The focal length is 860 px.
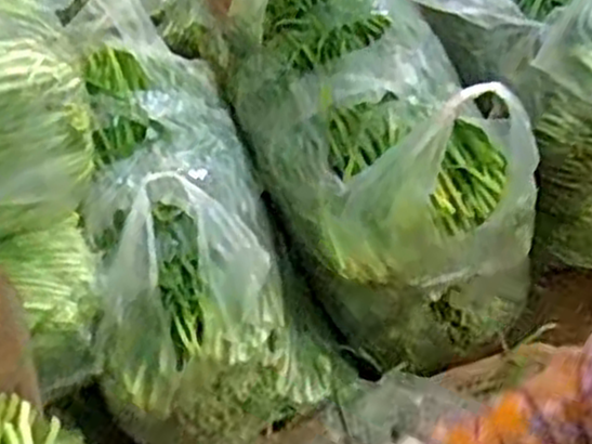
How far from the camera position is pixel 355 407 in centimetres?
113.6

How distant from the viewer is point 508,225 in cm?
108.8

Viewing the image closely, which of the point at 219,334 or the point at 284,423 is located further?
the point at 284,423

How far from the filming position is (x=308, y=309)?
121.4 centimetres

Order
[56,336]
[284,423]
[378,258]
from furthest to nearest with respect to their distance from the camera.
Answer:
[284,423] → [378,258] → [56,336]

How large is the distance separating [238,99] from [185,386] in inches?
20.56

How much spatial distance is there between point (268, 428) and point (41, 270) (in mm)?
370

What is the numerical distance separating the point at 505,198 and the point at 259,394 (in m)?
0.374

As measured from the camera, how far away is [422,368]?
127.5 cm

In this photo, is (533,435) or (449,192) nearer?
(533,435)

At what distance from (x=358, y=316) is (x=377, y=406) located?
0.134 metres

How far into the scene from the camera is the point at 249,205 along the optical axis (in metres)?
1.125

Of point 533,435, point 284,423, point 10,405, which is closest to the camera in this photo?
point 533,435

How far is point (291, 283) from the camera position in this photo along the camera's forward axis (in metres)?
1.192

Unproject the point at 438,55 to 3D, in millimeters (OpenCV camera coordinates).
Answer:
(203, -235, 1211)

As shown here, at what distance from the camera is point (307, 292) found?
3.949ft

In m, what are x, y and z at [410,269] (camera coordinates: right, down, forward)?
(0.141, 0.058, 1.054)

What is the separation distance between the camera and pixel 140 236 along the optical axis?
896mm

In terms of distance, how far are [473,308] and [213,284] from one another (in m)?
0.468

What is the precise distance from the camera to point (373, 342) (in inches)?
50.07

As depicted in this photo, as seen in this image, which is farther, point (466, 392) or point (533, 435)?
point (466, 392)

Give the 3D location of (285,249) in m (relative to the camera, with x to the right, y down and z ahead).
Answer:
(-0.014, 0.038, 1.184)

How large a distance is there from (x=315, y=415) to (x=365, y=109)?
1.319ft
